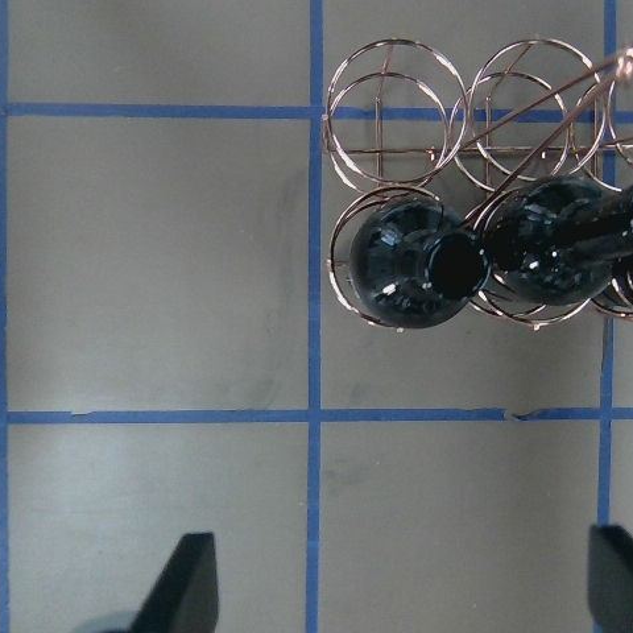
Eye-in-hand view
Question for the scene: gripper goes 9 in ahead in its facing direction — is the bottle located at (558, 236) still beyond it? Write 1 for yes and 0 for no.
0
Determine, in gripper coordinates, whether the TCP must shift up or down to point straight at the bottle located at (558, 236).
up
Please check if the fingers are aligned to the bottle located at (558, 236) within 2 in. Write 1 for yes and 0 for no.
0
